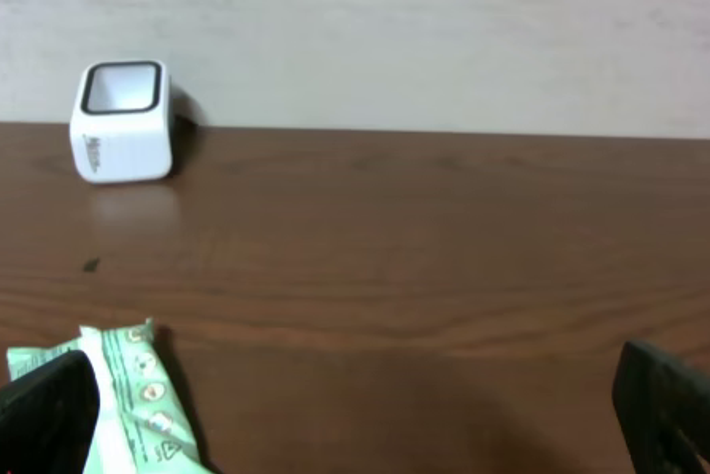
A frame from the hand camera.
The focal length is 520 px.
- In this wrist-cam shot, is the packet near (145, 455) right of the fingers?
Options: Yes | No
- No
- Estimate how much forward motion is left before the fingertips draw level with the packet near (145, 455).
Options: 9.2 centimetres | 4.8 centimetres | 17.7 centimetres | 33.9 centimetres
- 9.2 centimetres
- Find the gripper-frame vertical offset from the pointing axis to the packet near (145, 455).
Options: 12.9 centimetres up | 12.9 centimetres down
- 12.9 centimetres down
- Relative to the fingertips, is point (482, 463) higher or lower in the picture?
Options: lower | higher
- lower
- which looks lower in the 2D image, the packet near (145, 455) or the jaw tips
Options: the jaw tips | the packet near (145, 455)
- the packet near (145, 455)
